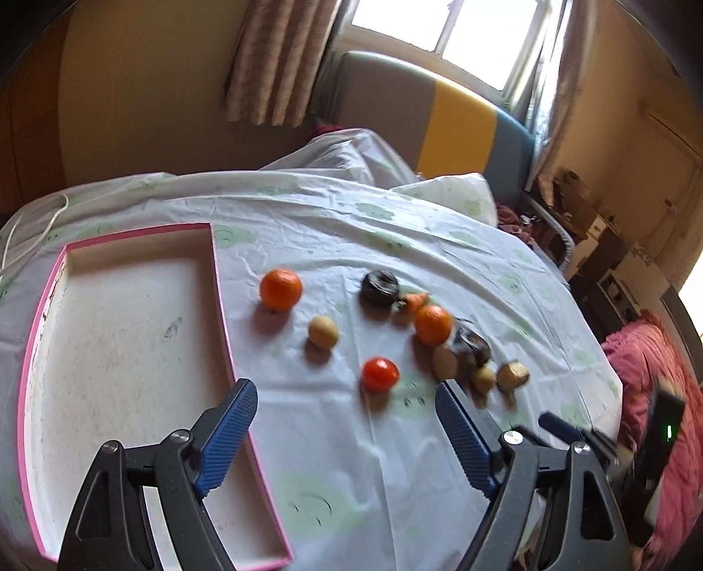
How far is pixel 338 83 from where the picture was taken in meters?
0.77

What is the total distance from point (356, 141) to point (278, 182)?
44.6 centimetres

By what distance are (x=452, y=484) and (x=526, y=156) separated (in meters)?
1.62

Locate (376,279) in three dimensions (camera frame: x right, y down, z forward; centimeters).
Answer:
(3.3, -2.9, 28.3)

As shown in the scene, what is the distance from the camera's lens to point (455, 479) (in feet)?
0.57

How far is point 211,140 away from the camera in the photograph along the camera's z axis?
0.89m

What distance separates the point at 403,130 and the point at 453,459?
3.621ft

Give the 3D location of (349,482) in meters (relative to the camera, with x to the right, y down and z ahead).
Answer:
(0.003, 0.122, 0.159)

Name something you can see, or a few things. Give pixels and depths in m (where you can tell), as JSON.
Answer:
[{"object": "small tan ball", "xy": [322, 333], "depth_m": 0.221}, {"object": "shallow pink box", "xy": [132, 351], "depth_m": 0.167}, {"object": "white cable", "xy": [47, 230]}, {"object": "red tomato", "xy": [380, 374], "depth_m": 0.207}, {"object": "small carrot", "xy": [414, 300], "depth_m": 0.280}]

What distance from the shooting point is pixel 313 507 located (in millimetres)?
141

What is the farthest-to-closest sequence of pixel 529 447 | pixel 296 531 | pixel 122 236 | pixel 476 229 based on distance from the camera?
pixel 476 229
pixel 122 236
pixel 296 531
pixel 529 447

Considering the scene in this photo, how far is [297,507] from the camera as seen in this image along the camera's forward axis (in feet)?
0.46

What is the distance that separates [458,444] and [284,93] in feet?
3.54

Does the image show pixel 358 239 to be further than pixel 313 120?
No

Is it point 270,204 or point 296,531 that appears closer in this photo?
point 296,531

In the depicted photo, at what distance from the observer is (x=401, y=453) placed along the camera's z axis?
0.601 ft

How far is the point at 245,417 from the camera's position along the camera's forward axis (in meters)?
0.10

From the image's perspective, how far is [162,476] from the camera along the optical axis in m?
0.05
